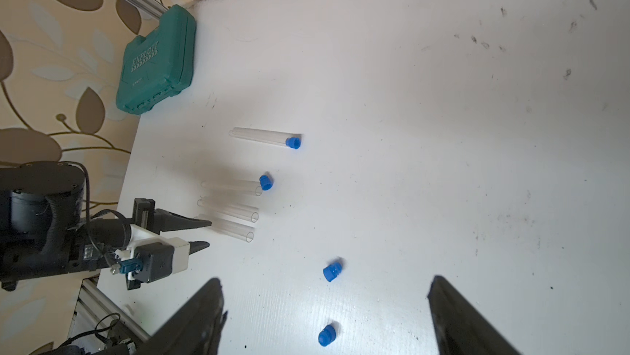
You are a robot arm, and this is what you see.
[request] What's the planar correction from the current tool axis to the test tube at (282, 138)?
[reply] Move 2.6 inches left and 2.7 inches down.
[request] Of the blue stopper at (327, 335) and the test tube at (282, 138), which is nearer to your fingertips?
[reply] The blue stopper is nearest.
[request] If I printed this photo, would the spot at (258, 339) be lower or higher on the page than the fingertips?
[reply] In the photo, the spot at (258, 339) appears lower than the fingertips.
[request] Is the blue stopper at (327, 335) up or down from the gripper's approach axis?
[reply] Shift down.
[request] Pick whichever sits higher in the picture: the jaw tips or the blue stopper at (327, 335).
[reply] In the picture, the jaw tips appear higher than the blue stopper at (327, 335).
